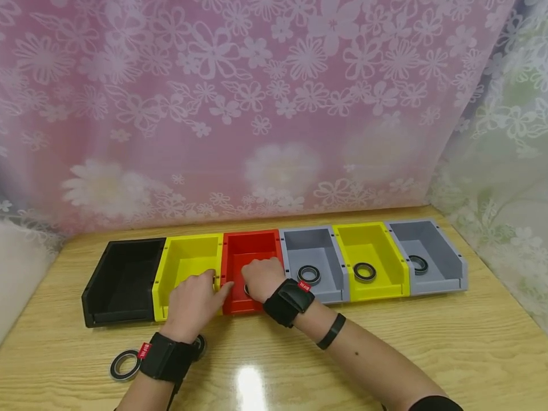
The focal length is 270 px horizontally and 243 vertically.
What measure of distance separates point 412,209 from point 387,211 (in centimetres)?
7.4

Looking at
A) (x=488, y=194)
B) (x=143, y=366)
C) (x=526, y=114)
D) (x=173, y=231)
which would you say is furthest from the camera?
(x=173, y=231)

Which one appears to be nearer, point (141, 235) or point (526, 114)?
point (526, 114)

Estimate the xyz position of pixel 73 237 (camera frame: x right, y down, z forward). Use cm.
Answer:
(-50.9, 8.9, 72.0)

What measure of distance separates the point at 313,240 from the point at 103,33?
551mm

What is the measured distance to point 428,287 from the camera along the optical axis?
541 mm

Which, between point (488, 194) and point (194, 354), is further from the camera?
point (488, 194)

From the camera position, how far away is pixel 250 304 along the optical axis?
1.750 ft

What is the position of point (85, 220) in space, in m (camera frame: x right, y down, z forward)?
(-0.458, 0.040, 0.690)

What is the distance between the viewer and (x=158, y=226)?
0.744 metres

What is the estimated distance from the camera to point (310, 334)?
15.93 inches

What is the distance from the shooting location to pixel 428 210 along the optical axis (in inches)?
30.35

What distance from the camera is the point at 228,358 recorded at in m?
0.489

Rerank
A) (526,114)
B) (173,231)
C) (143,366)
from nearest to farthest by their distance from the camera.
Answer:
1. (143,366)
2. (526,114)
3. (173,231)

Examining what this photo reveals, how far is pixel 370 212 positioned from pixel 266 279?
0.465 m

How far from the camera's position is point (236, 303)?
529 mm

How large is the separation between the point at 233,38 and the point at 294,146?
0.234m

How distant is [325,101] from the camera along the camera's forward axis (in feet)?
1.635

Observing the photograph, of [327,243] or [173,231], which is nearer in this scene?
[327,243]

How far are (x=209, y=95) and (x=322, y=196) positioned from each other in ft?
1.177

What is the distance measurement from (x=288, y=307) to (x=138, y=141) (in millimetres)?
443

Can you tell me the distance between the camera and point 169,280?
57.4 cm

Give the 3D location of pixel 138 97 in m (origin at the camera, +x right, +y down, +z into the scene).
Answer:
(-0.232, -0.207, 0.483)
